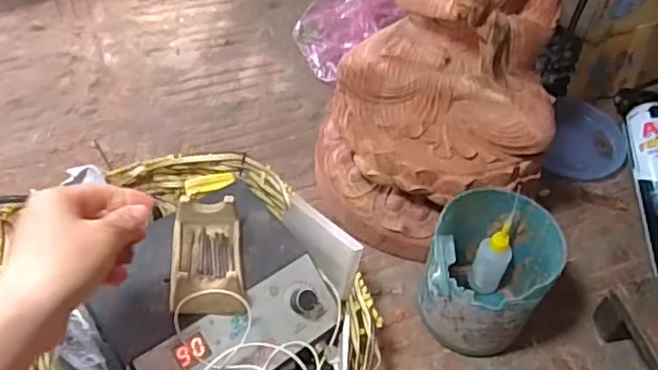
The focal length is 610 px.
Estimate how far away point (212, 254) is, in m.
0.49
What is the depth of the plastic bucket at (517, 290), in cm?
56.3
